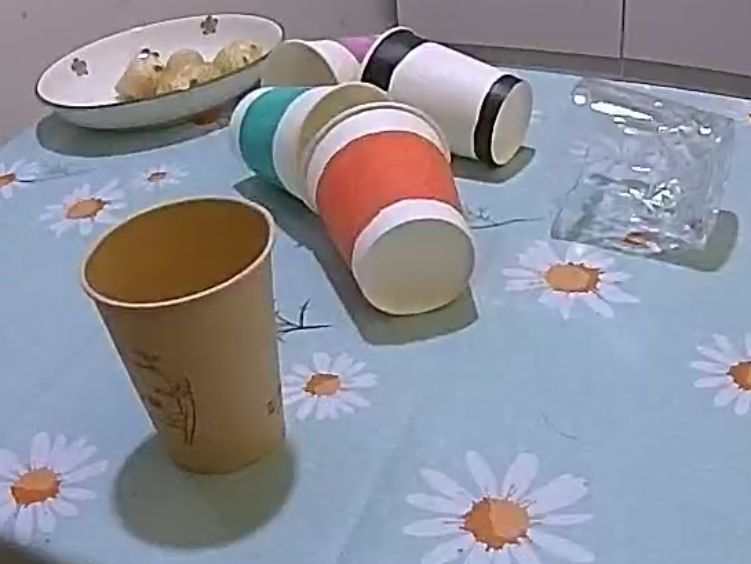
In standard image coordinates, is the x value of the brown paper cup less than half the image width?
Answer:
yes
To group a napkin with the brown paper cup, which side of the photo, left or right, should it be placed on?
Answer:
left
